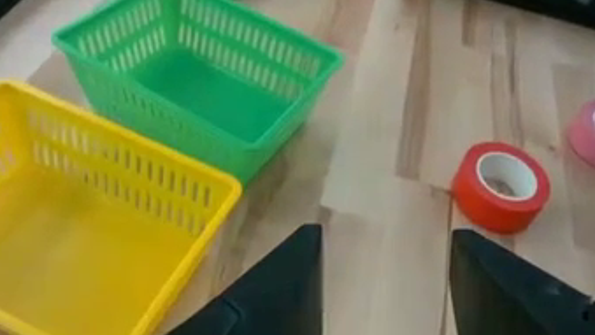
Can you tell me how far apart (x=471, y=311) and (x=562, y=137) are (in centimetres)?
40.2

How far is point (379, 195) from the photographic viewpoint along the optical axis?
1.263ft

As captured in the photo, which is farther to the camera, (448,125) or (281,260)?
(448,125)

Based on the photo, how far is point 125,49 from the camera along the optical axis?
413 millimetres

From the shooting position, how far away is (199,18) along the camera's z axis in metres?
0.428

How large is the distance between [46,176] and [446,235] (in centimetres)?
25.3

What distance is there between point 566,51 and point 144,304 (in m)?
0.444

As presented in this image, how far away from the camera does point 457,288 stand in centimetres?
9.9

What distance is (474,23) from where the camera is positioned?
0.546 meters

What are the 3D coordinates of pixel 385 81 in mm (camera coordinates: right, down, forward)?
(73, -71, 468)

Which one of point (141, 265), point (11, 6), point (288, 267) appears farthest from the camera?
point (11, 6)

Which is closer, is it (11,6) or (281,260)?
(281,260)

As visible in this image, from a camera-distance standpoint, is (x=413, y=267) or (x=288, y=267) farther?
(x=413, y=267)

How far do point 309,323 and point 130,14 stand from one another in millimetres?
365

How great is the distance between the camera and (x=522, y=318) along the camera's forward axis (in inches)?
2.83

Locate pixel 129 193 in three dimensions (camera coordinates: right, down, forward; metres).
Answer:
(-0.099, 0.015, 0.343)

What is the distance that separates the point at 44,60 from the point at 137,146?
0.591 ft

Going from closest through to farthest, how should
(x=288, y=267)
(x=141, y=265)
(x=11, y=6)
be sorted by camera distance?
(x=288, y=267)
(x=141, y=265)
(x=11, y=6)

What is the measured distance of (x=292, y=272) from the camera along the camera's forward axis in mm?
86

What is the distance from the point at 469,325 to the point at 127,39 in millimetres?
370

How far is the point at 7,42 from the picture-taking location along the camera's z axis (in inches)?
17.79

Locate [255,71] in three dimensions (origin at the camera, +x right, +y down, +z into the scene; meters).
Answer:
(-0.031, -0.072, 0.427)

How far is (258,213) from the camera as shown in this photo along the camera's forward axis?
365 millimetres
